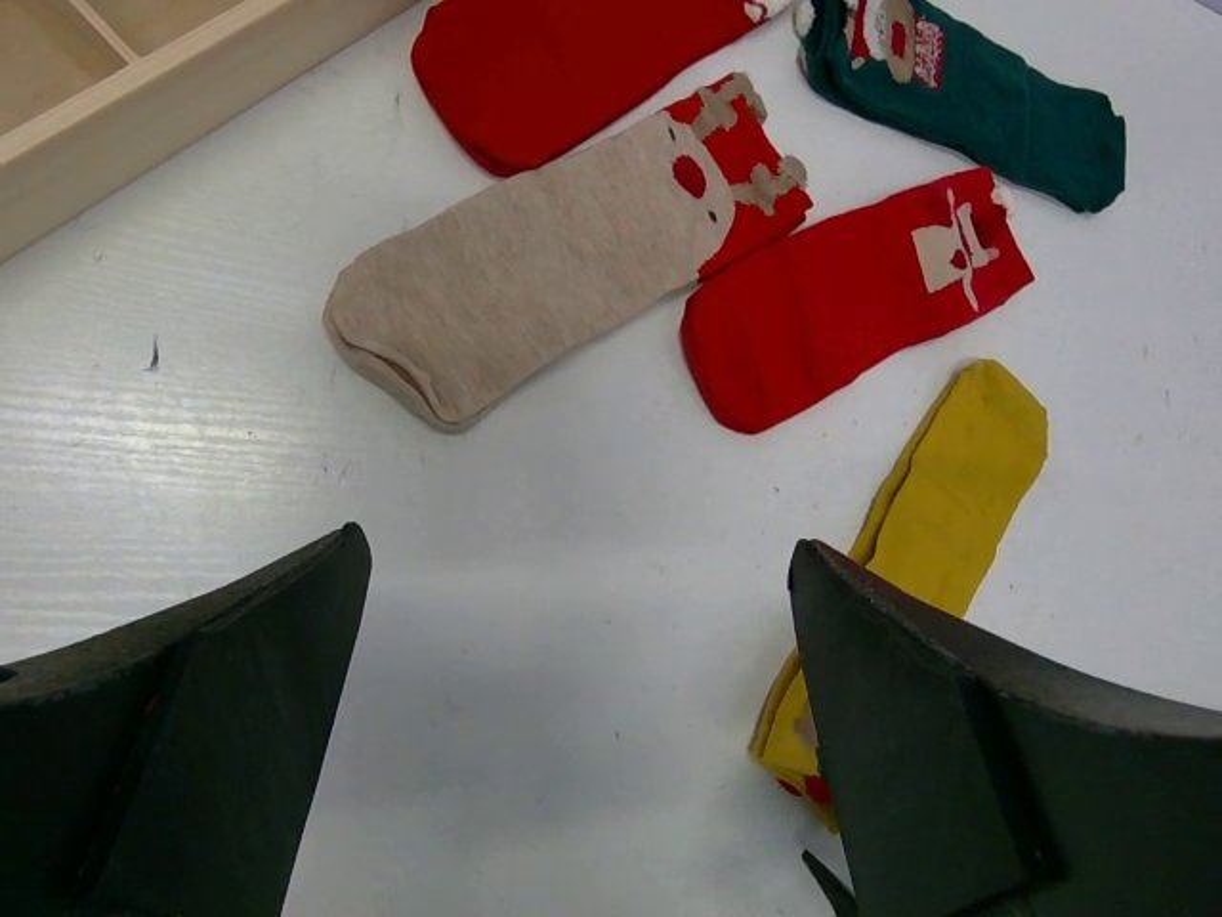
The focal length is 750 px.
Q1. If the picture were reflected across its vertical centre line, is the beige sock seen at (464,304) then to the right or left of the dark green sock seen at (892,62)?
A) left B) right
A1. B

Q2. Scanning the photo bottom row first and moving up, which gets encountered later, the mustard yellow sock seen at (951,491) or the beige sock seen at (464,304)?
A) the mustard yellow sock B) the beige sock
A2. B

